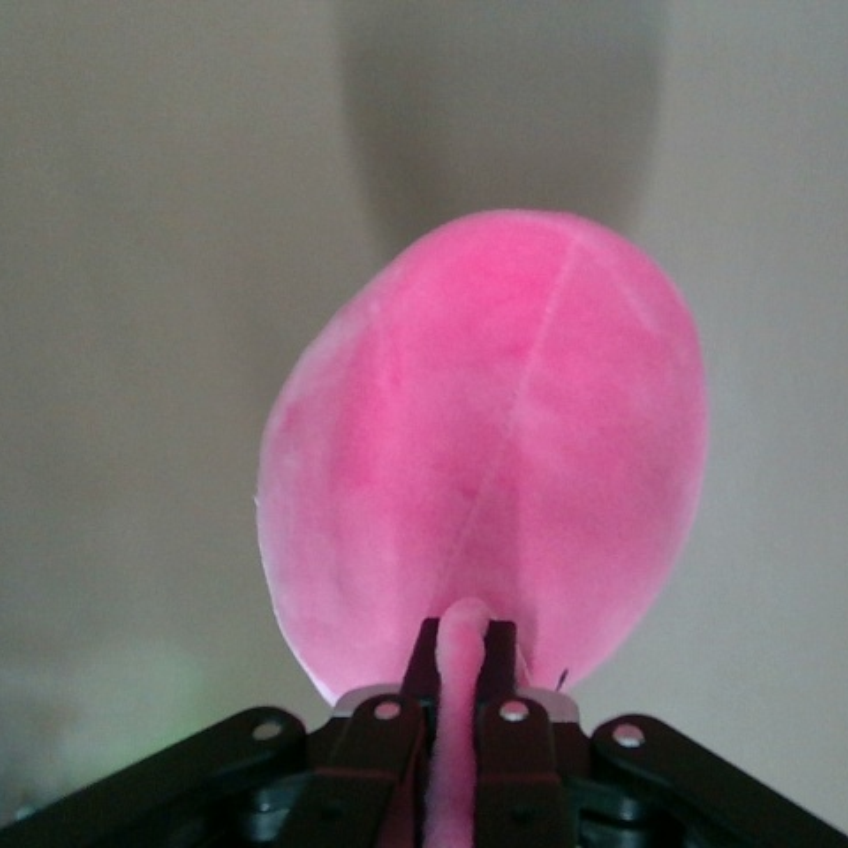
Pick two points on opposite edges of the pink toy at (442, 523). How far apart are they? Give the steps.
True span ≈ 15.3 cm
Opposite edges: (318, 686), (645, 259)
Span in pixels = sqrt((645 - 318)^2 + (686 - 259)^2) = 538 px
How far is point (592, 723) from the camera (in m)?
0.59
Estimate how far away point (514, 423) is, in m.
0.17
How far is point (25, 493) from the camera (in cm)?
56.5
